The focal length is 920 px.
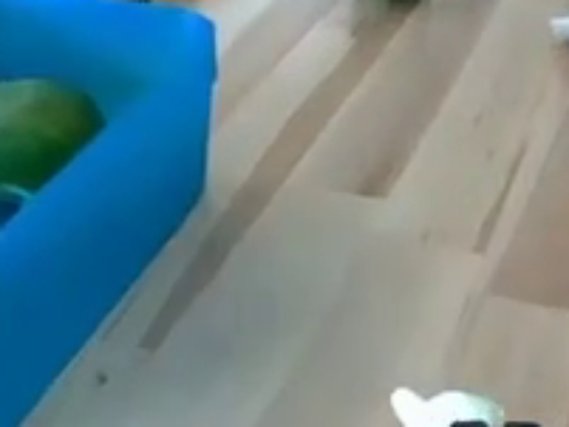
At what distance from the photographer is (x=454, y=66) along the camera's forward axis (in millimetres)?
475

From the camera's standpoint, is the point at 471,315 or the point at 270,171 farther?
the point at 270,171

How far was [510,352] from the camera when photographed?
298 millimetres

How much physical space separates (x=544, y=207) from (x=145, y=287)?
161 millimetres

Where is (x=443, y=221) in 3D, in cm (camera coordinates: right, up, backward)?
(6.3, -0.3, -36.1)

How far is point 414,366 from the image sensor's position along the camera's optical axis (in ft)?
0.968

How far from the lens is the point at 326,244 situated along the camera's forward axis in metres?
0.351

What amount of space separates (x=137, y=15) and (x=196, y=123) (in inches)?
1.93

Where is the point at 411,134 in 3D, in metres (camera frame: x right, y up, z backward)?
(0.059, 0.036, -0.419)

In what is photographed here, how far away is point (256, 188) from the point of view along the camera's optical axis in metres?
0.386

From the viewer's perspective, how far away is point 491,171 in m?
0.392

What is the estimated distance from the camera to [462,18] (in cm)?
52.3

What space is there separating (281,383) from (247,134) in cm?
15.9

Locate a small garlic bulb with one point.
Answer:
(443, 408)

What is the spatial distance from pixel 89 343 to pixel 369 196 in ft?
0.424

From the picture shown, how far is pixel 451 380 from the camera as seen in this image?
0.944ft
